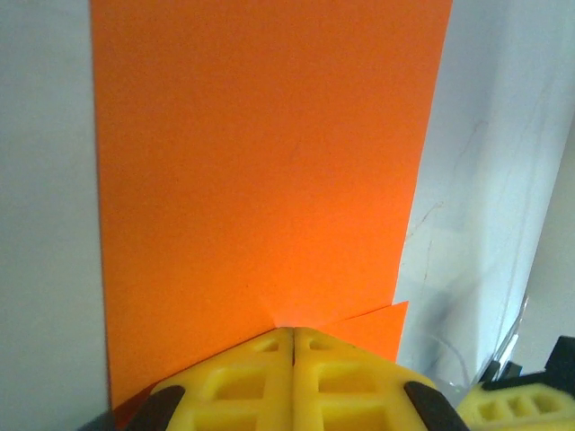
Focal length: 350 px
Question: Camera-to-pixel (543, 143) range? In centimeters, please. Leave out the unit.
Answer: 33.3

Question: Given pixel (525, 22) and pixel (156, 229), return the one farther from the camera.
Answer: pixel (525, 22)

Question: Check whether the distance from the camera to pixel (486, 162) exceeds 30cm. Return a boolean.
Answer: False

